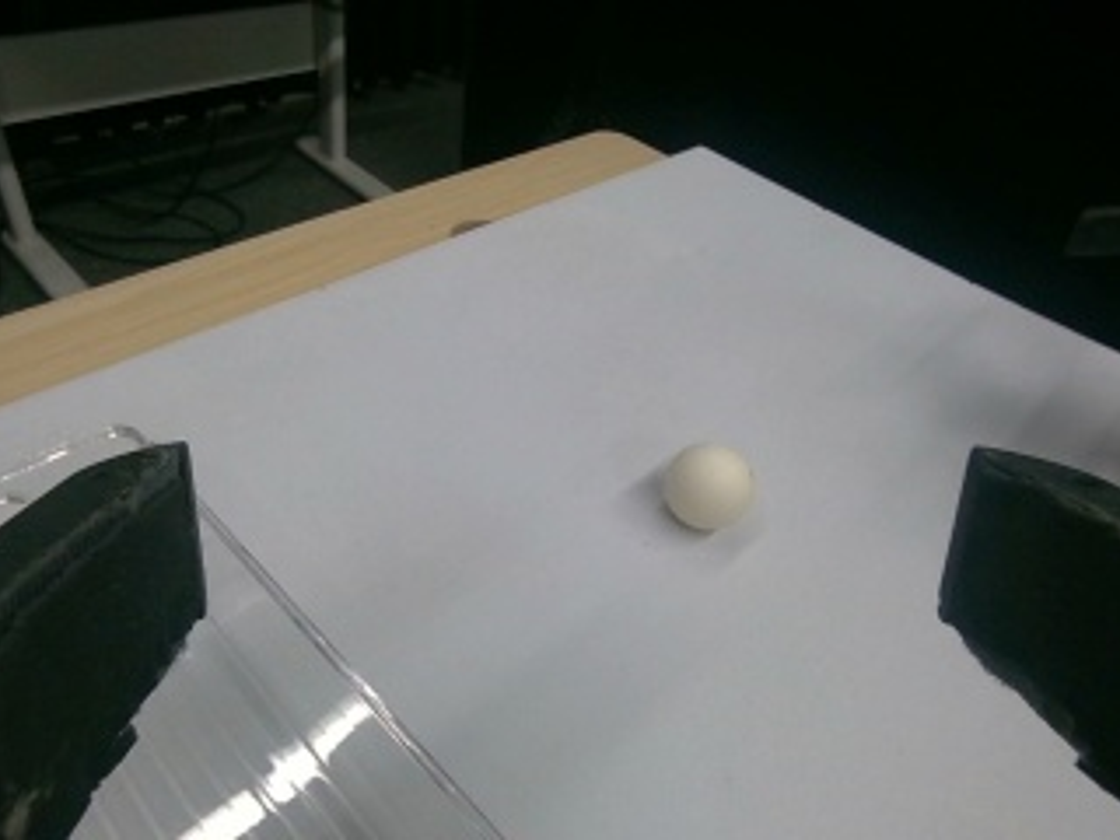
1. Verify: width of the ball located at 708,484 > 8 cm?
no
2. Can you tell how far the ball located at 708,484 is from the camera? (in cm)
33.8
